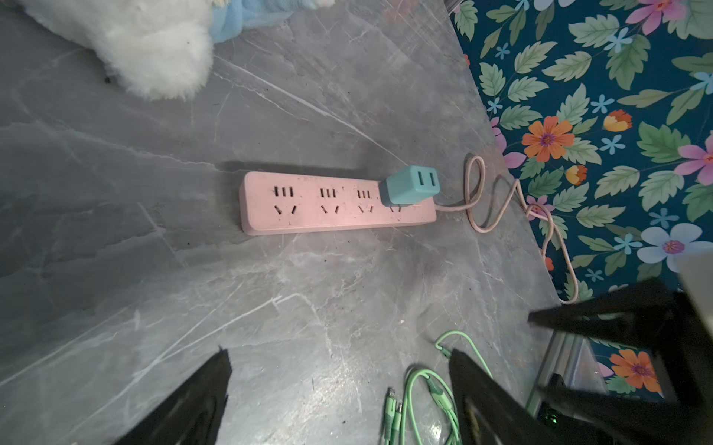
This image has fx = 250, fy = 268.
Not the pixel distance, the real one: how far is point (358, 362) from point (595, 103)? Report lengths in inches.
24.5 inches

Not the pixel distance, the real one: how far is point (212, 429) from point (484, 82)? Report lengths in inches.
29.0 inches

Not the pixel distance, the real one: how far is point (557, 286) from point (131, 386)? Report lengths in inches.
31.0 inches

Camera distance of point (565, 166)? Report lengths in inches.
20.9 inches

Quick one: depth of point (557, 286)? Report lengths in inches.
23.6 inches

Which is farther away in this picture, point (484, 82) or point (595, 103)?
Point (484, 82)

